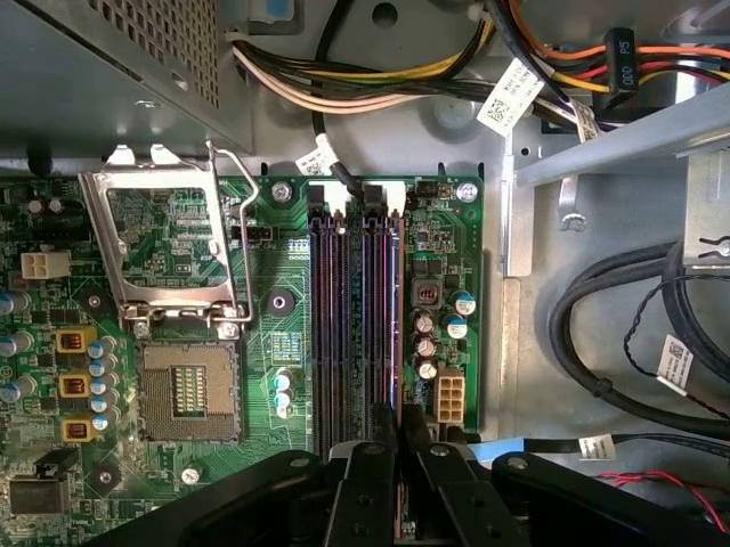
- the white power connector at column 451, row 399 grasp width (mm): 12
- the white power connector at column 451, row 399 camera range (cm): 17.2
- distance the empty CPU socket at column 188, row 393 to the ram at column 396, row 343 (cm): 8.8
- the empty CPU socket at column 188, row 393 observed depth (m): 0.184
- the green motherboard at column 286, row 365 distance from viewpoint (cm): 18.3
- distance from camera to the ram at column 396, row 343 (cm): 16.9
